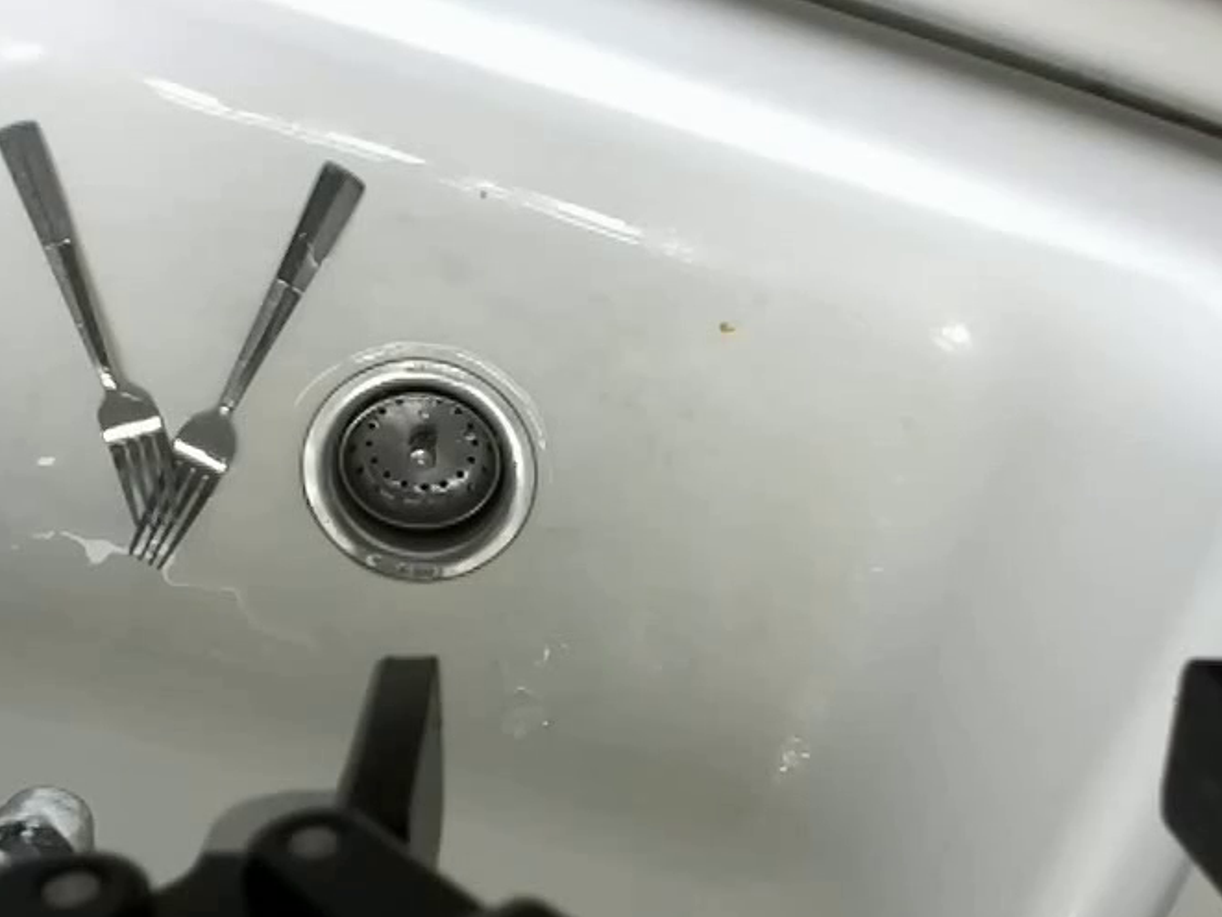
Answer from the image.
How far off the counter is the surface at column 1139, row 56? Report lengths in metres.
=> 0.000m
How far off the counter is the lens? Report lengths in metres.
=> 0.448m
